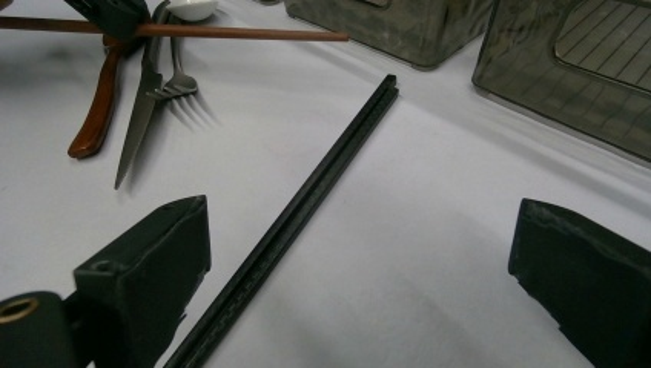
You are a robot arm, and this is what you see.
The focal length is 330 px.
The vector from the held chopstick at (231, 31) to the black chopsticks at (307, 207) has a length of 0.135 m.
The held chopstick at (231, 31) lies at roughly 0.212 m from the camera.
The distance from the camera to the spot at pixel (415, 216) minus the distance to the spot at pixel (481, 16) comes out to -0.076 m.
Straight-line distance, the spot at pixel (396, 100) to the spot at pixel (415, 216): 0.084 m.
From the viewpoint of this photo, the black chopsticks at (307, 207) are 0.152 m away.
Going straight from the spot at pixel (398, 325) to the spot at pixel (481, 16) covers 0.209 m.
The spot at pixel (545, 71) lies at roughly 0.161 m from the camera.
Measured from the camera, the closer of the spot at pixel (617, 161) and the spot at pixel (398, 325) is the spot at pixel (398, 325).
